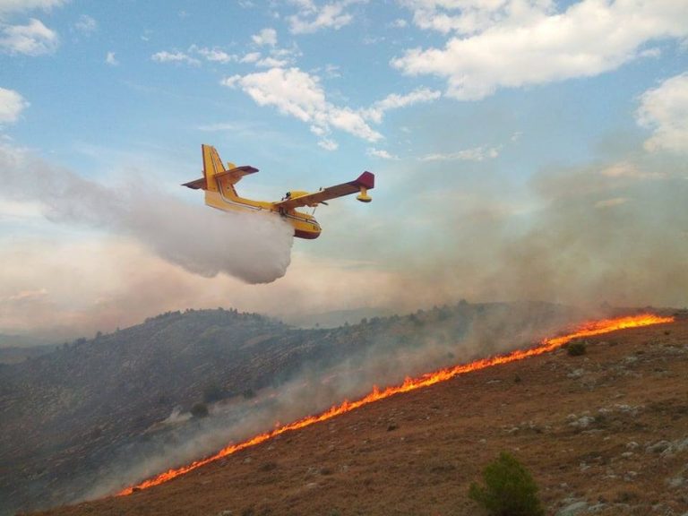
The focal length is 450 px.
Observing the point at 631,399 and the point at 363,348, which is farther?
the point at 363,348

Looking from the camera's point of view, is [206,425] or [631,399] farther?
[206,425]

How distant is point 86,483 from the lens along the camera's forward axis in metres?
54.5

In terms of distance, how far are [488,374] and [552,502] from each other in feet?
81.8

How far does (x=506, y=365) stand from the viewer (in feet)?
132

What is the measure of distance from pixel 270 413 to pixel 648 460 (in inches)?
1775

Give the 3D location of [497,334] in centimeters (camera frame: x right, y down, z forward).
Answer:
(2063, 1029, 6084)

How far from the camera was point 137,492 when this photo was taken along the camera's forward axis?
32.9 m

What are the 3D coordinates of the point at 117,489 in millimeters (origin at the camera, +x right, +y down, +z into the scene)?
(-24539, 25123, 49156)

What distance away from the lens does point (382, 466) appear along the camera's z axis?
73.1 feet

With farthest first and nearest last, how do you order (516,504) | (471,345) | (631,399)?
1. (471,345)
2. (631,399)
3. (516,504)

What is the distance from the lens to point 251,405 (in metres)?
63.6

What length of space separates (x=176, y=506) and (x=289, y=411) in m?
28.1

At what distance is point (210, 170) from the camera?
31.1 metres

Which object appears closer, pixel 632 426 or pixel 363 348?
pixel 632 426

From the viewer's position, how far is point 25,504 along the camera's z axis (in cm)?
5331

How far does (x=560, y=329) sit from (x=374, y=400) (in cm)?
2583

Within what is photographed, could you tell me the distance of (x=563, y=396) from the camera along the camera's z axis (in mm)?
29094

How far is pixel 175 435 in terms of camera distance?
202 feet

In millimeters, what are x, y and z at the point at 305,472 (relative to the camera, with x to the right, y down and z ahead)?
(-2149, 11830, 24984)

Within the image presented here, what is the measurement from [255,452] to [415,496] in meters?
20.7

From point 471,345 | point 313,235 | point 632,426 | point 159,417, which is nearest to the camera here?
point 632,426

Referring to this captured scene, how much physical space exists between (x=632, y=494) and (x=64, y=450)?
268 ft
